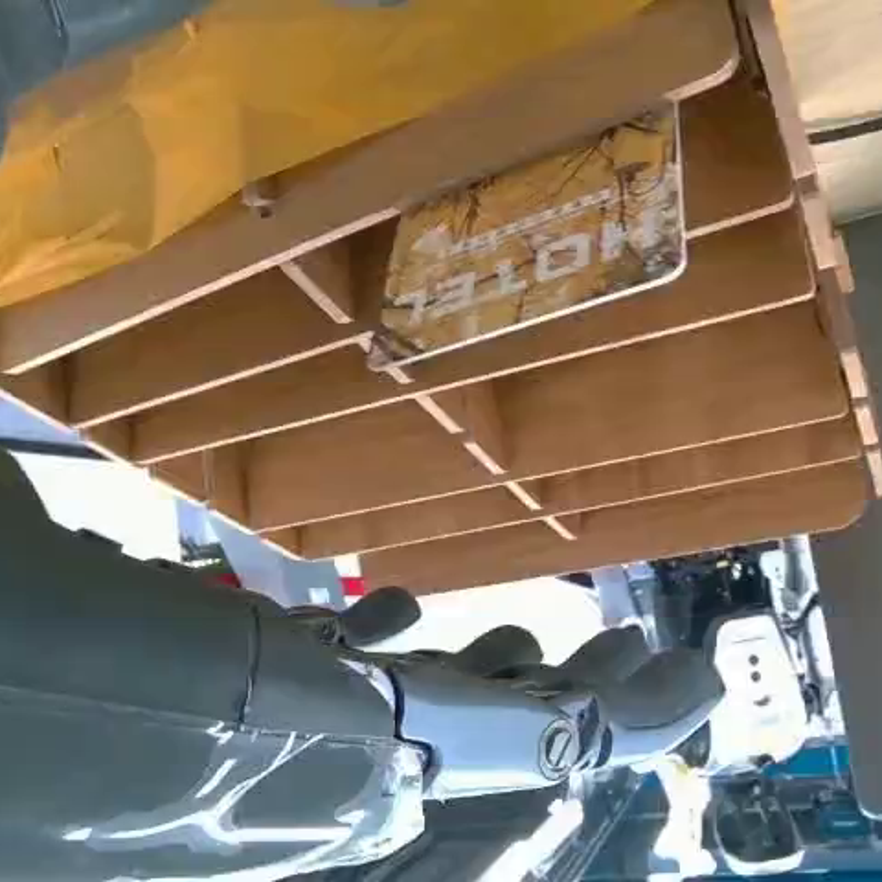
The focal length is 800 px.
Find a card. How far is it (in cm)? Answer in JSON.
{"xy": [542, 237], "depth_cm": 12.6}
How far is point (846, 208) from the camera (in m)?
0.341
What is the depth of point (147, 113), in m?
0.181
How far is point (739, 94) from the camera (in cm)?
15.3
